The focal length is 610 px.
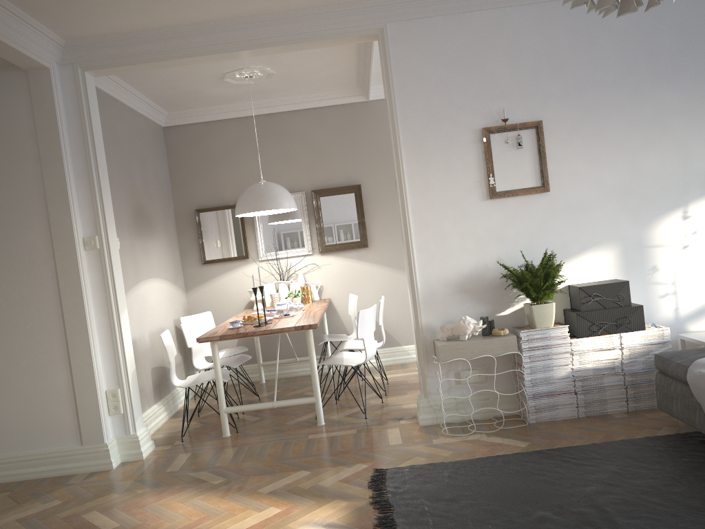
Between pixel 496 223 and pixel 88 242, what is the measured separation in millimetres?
2704

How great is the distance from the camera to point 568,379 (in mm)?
3846

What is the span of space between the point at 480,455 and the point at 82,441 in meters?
2.55

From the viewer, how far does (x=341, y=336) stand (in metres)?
5.90

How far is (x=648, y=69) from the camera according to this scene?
3.99 meters

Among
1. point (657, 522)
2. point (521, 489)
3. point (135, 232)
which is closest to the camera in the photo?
point (657, 522)

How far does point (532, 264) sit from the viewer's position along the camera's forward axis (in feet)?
12.9

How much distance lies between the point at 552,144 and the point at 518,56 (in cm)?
62

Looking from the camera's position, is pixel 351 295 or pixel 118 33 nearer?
pixel 118 33

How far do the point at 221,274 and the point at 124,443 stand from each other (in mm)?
2396

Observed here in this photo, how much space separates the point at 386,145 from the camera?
614cm

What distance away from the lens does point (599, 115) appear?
4.01 meters

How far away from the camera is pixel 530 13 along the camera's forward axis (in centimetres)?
398

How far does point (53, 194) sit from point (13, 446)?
1678mm

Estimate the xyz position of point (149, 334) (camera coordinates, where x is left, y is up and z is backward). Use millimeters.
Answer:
(1680, -499, -5057)

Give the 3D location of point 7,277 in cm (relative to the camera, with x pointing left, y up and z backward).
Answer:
(224, -2, -396)

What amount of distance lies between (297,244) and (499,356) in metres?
2.74

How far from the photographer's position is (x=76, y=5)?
135 inches

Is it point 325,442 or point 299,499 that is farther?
point 325,442

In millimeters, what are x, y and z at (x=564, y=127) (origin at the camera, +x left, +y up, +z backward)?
(-1397, 967, -4014)

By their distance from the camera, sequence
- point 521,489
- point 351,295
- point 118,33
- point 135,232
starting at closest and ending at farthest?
point 521,489 → point 118,33 → point 135,232 → point 351,295

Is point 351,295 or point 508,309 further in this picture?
point 351,295

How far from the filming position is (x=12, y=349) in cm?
399
